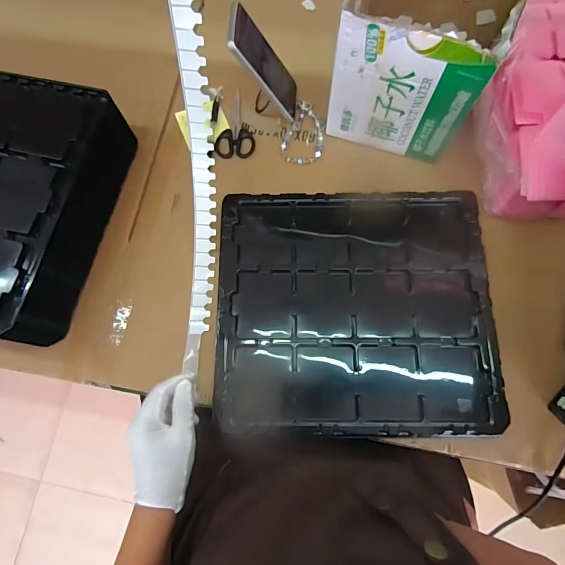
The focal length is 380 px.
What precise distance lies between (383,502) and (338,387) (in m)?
0.156

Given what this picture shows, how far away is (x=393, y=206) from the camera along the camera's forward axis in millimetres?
551

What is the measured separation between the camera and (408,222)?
21.61 inches

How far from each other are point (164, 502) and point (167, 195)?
1.369 feet

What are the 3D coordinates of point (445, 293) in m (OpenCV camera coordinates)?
(0.226, 0.016, 0.521)

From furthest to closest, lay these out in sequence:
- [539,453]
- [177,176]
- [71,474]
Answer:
[71,474] → [177,176] → [539,453]

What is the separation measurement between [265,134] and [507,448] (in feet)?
1.856

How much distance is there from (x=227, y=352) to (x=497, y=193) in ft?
1.438

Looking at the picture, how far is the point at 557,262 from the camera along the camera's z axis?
52.3cm

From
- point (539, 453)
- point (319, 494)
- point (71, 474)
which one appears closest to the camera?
point (319, 494)

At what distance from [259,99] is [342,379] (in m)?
0.466

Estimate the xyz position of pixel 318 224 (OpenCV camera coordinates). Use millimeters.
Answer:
(53, -86, 555)

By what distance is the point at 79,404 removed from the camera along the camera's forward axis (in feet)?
4.043

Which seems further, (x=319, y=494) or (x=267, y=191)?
(x=267, y=191)

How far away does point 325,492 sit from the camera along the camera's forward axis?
369mm

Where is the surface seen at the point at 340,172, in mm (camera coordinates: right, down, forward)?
(89, -168, 575)

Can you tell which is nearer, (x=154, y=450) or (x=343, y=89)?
(x=154, y=450)

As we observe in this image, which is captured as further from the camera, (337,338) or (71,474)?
(71,474)

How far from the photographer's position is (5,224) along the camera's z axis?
46.1 cm

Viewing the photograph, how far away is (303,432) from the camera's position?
47.5 cm

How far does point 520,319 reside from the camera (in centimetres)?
52.3

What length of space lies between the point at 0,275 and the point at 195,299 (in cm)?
23.2

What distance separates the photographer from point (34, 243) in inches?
18.26
